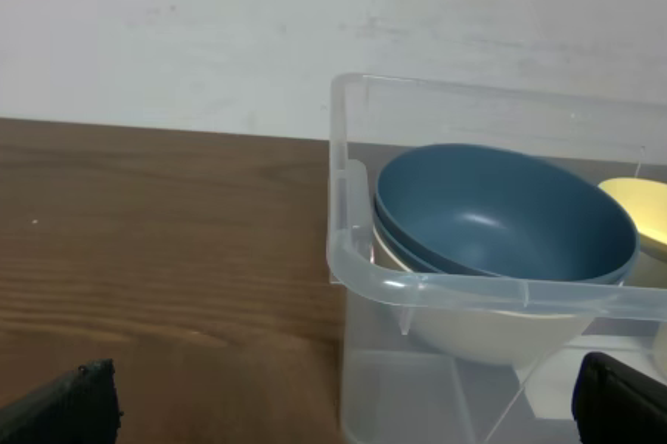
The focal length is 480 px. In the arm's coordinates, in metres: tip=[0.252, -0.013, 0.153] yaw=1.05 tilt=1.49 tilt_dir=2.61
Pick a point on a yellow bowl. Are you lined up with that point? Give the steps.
Yellow bowl: at (666, 208)
Where the gripper would land if lowered straight down: below the picture
Offset right in the picture ~ 0.301 m
Offset up in the picture ~ 0.289 m
Picture right, in the arm's axes = (cos(yaw), sin(yaw)) = (cos(1.05), sin(1.05)) = (0.498, 0.867)
Picture up, in the arm's axes = (-sin(yaw), cos(yaw)) = (-0.867, 0.498)
Move = offset right * picture right + offset up * picture up = 0.301 * (0.498, 0.867) + 0.289 * (-0.867, 0.498) = (-0.101, 0.405) m
Goal = tip + move = (0.252, -0.013) + (-0.101, 0.405) = (0.151, 0.392) m
Distance to move = sqrt((-0.101)**2 + 0.405**2) = 0.417 m
Lined up (within 0.02 m)? 0.417 >= 0.02, so no
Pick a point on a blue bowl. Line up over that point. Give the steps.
Blue bowl: at (483, 210)
Where the gripper would land if lowered straight down: below the picture
Offset right in the picture ~ 0.132 m
Offset up in the picture ~ 0.261 m
Picture right, in the arm's axes = (cos(yaw), sin(yaw)) = (cos(1.05), sin(1.05)) = (0.498, 0.867)
Picture up, in the arm's axes = (-sin(yaw), cos(yaw)) = (-0.867, 0.498)
Move = offset right * picture right + offset up * picture up = 0.132 * (0.498, 0.867) + 0.261 * (-0.867, 0.498) = (-0.161, 0.244) m
Goal = tip + move = (0.252, -0.013) + (-0.161, 0.244) = (0.091, 0.231) m
Distance to move = sqrt((-0.161)**2 + 0.244**2) = 0.292 m
Lined up before the move (within 0.02 m)? 0.292 >= 0.02, so no
